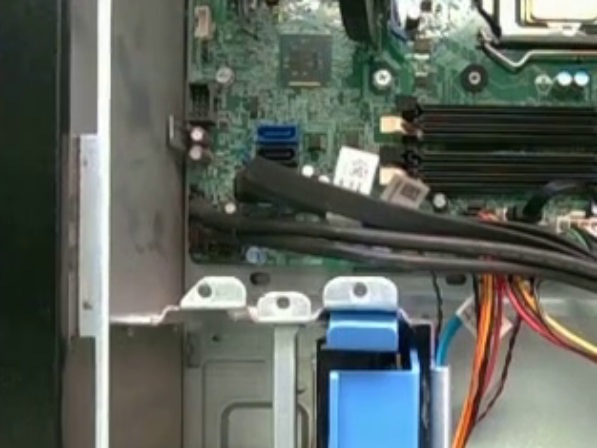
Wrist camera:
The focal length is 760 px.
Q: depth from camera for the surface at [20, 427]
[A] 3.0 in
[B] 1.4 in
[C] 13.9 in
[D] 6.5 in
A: [D]
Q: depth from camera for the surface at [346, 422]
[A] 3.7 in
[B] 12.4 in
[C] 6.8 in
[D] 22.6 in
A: [C]
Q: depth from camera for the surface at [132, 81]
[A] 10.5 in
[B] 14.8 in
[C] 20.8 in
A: [A]
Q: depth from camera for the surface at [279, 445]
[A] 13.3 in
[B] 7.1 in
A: [B]
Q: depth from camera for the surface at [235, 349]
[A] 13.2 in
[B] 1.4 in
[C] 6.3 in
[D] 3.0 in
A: [A]
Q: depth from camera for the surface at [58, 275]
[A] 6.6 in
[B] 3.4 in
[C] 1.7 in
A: [A]
